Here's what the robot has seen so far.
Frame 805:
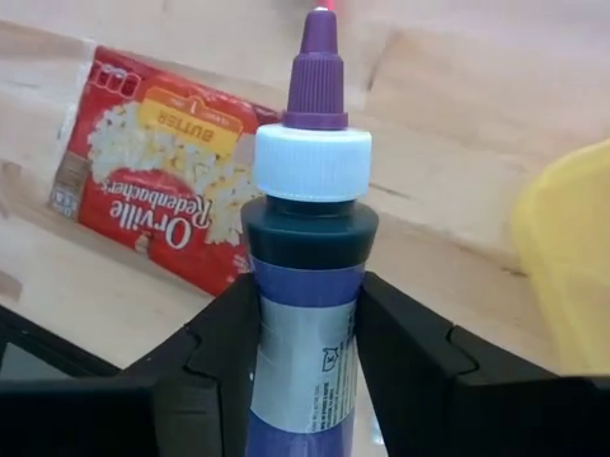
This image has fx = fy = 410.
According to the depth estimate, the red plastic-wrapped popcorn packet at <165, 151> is 0.218 m from the camera.
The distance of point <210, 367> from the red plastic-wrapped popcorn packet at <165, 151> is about 0.180 m.
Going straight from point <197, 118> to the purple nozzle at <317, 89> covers 0.142 m.
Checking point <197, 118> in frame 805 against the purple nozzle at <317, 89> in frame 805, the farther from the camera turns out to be point <197, 118> in frame 805.
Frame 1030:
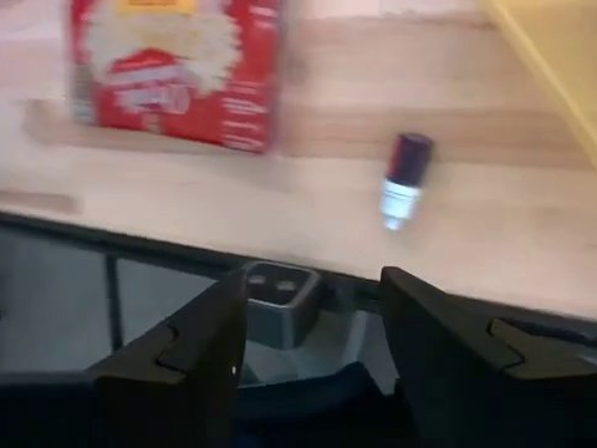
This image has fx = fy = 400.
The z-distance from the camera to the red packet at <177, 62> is 0.231 m.
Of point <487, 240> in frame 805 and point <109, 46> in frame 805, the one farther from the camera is point <109, 46> in frame 805.
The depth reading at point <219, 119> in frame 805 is 0.213 m.
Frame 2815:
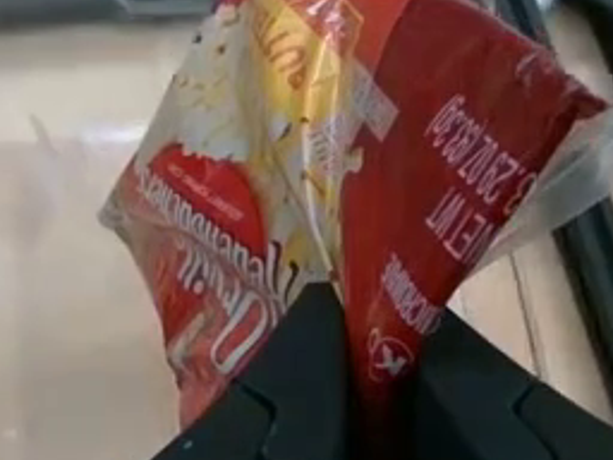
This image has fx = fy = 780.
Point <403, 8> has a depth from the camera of 0.104 m.
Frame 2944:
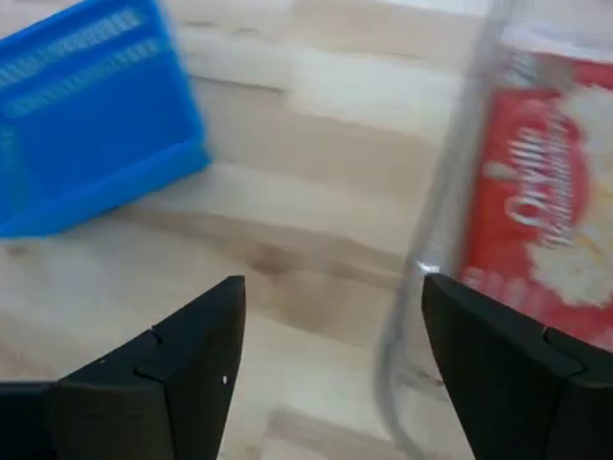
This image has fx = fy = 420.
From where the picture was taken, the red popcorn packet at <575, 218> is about 0.218 m away.
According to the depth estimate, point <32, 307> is 0.276 m from the camera.
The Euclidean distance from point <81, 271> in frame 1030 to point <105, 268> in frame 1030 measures 0.031 m.
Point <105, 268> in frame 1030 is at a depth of 0.324 m.
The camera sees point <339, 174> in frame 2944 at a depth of 0.268 m.
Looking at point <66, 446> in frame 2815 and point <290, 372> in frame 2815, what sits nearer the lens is point <290, 372> in frame 2815.
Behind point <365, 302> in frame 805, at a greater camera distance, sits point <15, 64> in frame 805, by 0.173 m.
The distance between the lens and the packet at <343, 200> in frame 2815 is 0.103 m.
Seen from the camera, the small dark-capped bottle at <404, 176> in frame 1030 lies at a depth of 0.202 m.
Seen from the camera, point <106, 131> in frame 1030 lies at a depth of 0.290 m.
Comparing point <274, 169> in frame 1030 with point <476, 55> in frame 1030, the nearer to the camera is point <476, 55> in frame 1030.
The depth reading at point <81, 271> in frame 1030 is 0.337 m.
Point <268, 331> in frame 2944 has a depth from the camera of 0.257 m.
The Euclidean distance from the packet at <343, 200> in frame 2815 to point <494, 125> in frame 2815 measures 0.025 m.
